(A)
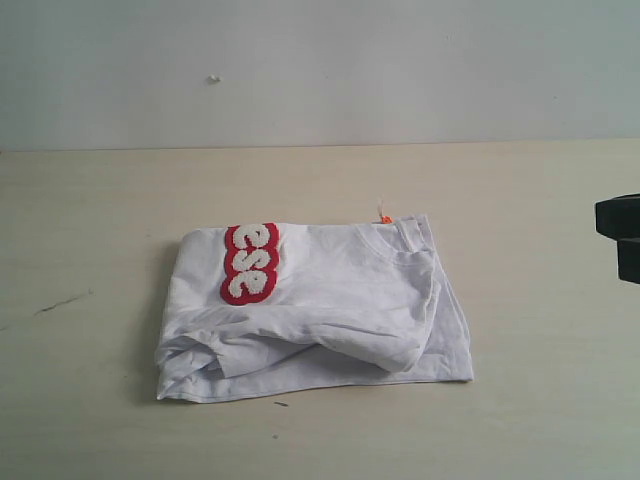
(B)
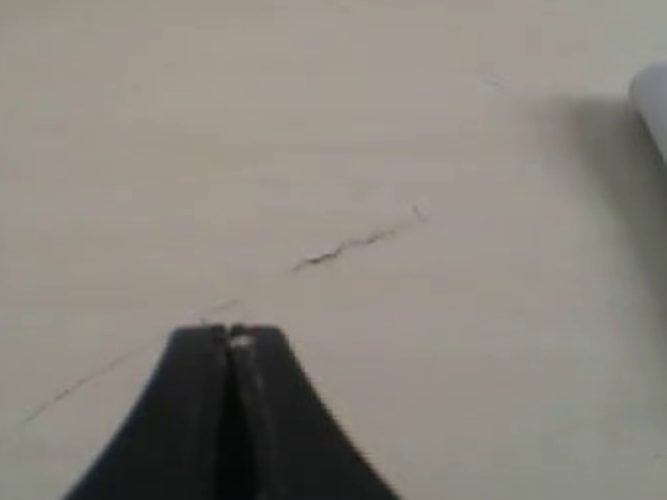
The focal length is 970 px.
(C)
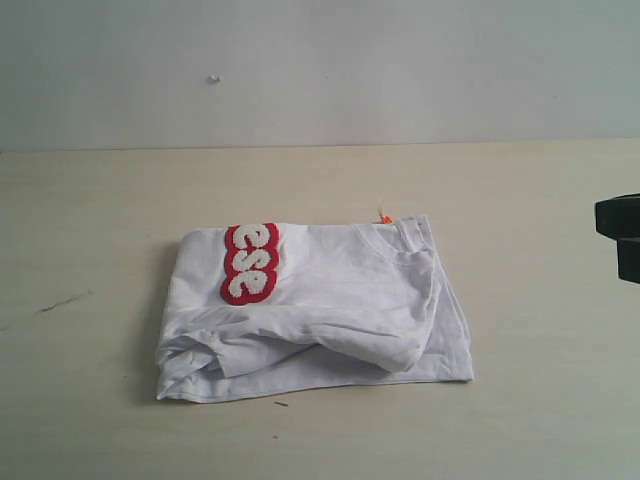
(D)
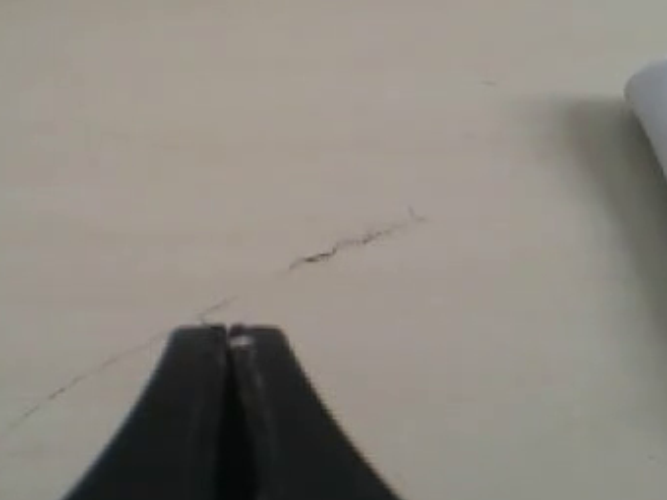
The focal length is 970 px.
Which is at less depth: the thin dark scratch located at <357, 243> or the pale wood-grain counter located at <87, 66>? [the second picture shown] the thin dark scratch
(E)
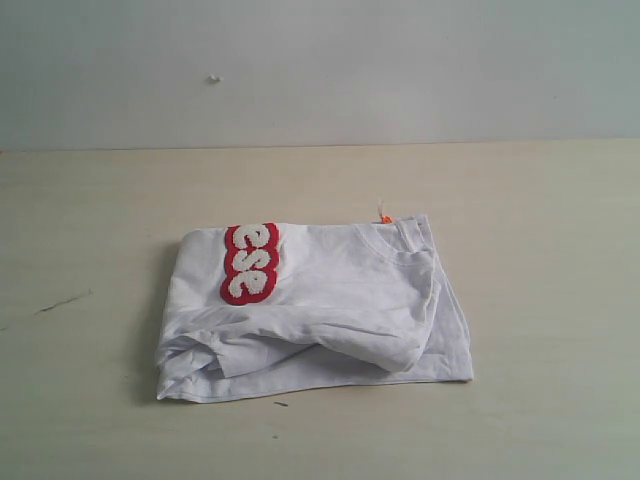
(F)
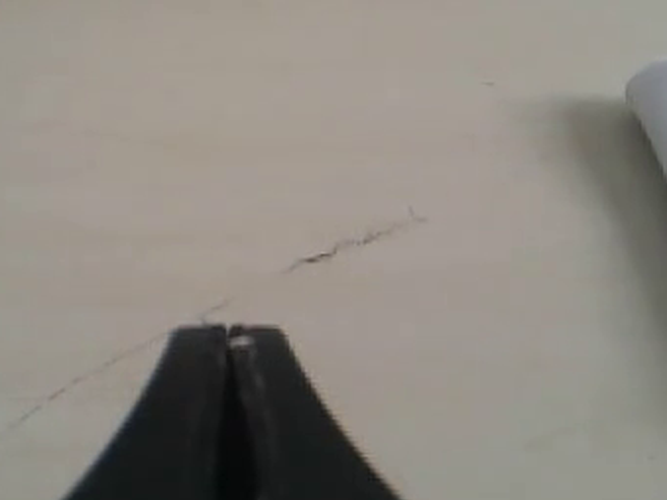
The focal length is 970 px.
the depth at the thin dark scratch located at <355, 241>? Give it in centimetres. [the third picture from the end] approx. 39.3 cm
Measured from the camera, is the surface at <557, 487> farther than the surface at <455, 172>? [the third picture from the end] no
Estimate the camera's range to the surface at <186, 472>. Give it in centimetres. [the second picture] approx. 8.4 cm
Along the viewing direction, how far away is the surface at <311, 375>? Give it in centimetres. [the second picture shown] approx. 34.2 cm
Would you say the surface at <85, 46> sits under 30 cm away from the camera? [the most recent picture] no
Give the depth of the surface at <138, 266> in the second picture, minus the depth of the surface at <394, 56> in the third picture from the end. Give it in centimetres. -11.8 cm
